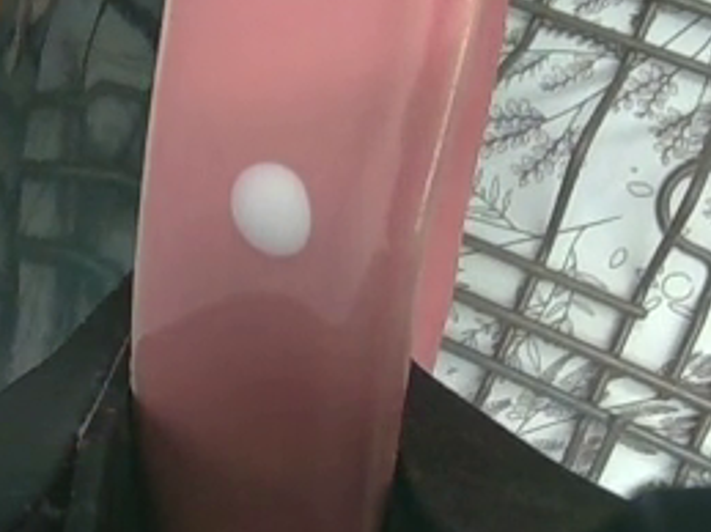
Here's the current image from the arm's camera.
> camera to pixel (x=635, y=135) distance pls
316 mm
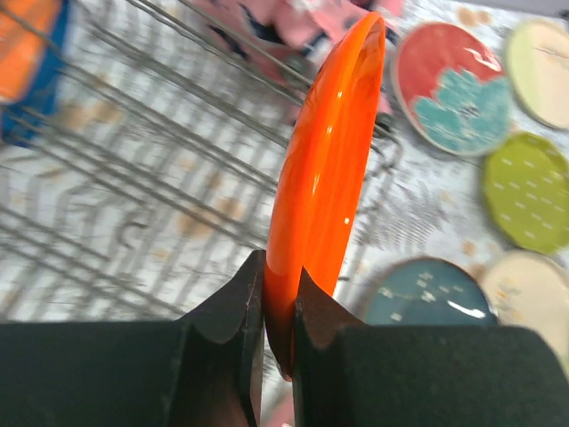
> camera to pixel (x=115, y=83) distance pls
407 mm
